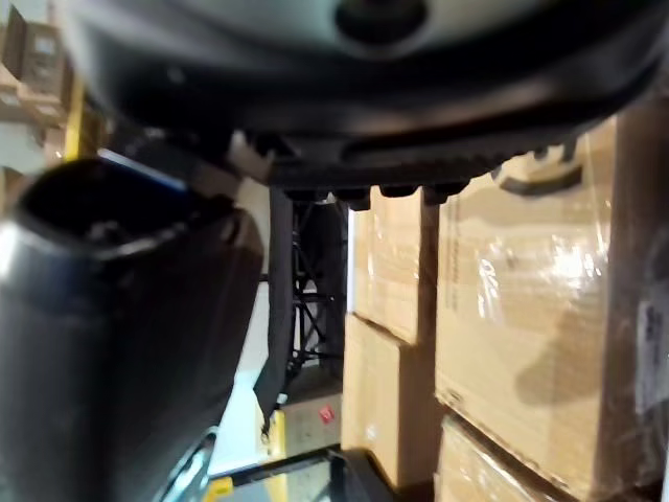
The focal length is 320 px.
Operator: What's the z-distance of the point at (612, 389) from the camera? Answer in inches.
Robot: ~7.0 inches.
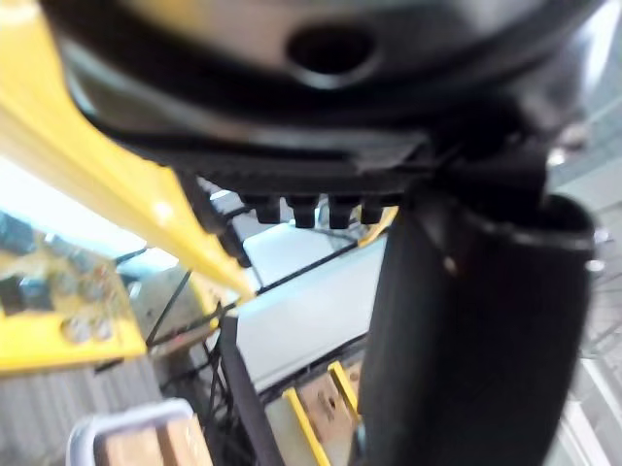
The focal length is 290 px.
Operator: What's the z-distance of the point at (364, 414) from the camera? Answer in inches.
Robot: ~2.8 inches.
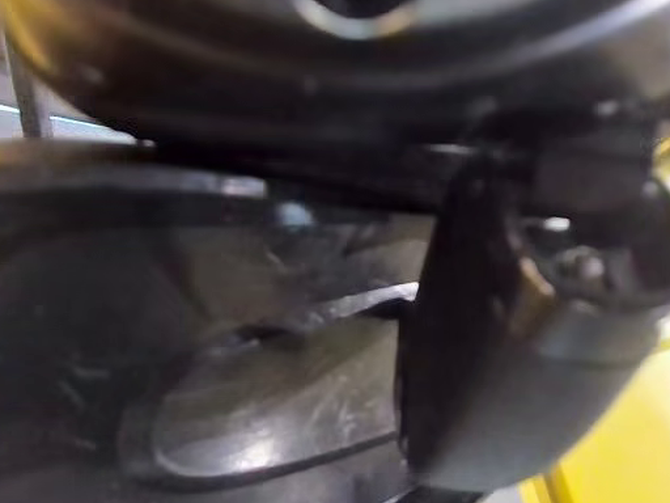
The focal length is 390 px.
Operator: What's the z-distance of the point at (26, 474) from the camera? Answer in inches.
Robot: ~2.7 inches.
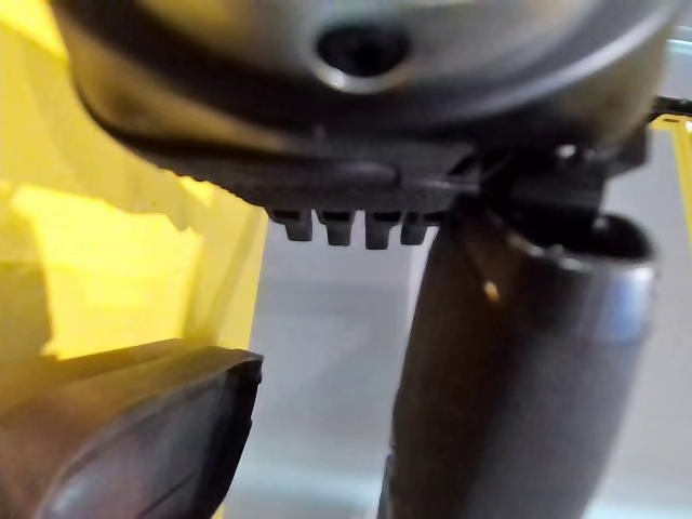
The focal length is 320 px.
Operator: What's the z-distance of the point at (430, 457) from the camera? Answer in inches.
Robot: ~2.5 inches.
